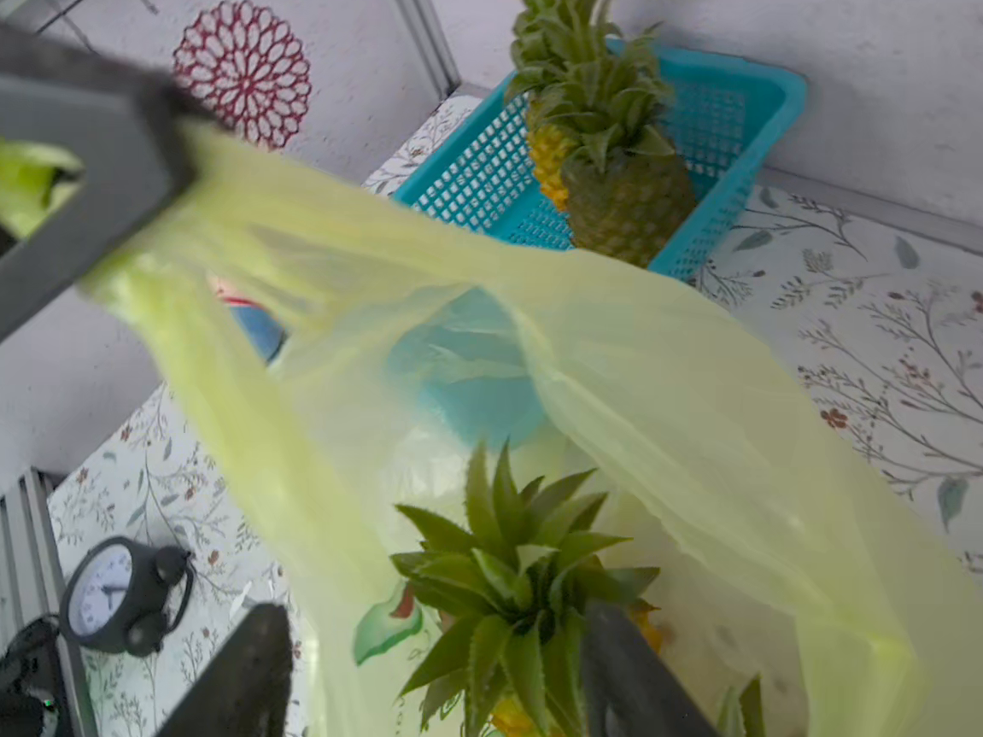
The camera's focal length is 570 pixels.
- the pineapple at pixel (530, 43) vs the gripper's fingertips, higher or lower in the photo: higher
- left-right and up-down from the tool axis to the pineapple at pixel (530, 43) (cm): right: 7; up: 6
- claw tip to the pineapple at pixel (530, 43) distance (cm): 43
